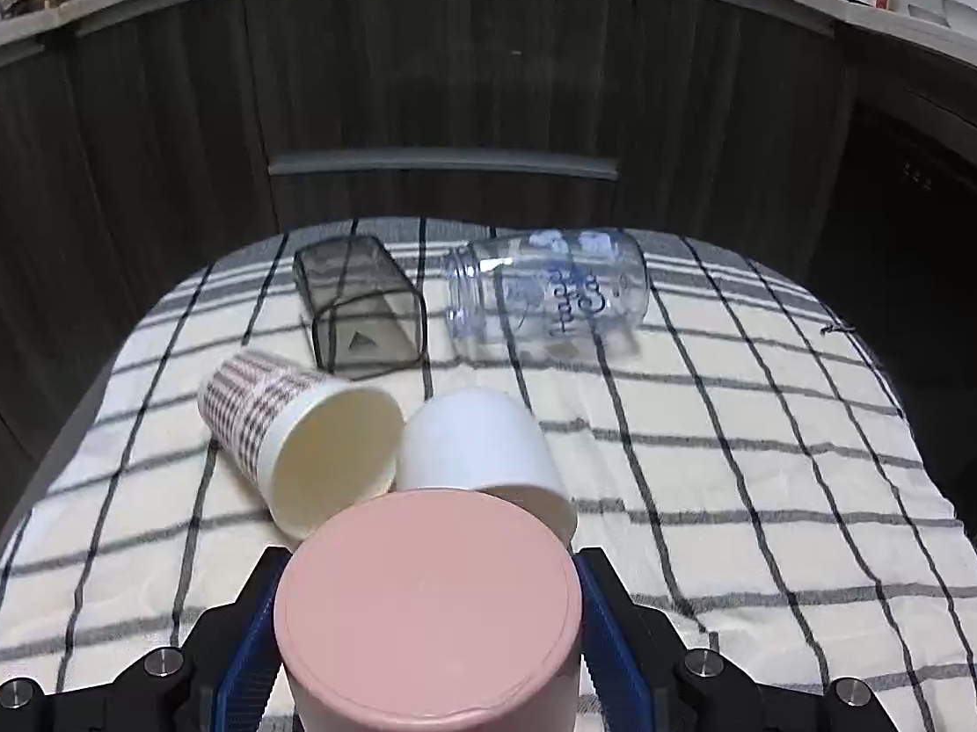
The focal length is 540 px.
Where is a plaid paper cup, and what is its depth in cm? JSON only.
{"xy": [298, 431], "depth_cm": 20.2}
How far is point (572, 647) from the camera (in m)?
0.083
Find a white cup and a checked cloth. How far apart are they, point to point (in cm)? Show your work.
White cup: at (483, 449), depth ≈ 19.6 cm
Checked cloth: at (747, 528), depth ≈ 23.8 cm
Gap in the image plane ≈ 14.8 cm
Depth gap = 23.8 - 19.6 = 4.2 cm
Total distance = √(gap in the image plane² + depth gap²) = √(14.8² + 4.2²) = 15.4 cm
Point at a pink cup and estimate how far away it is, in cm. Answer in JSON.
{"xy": [430, 669], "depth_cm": 7.9}
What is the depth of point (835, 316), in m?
0.376
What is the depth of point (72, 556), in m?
0.229
